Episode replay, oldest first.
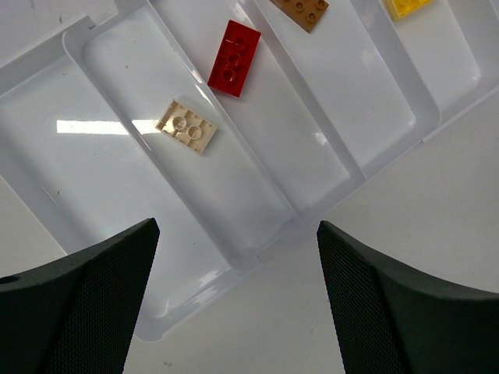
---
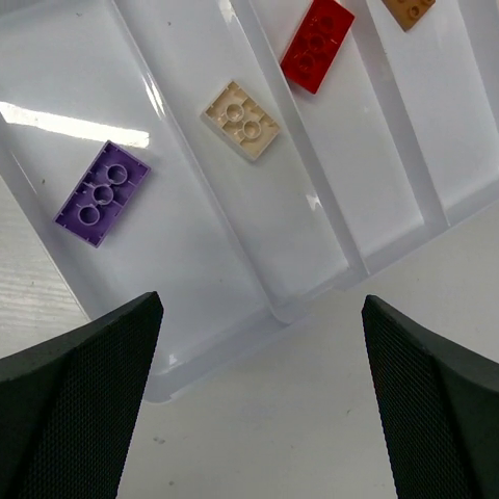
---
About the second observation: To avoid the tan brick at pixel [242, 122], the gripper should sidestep right.
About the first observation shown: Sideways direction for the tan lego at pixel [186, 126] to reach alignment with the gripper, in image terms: right.
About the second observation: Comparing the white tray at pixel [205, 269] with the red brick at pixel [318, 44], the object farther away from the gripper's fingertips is the red brick.
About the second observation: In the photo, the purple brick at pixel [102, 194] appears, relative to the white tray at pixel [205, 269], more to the left.
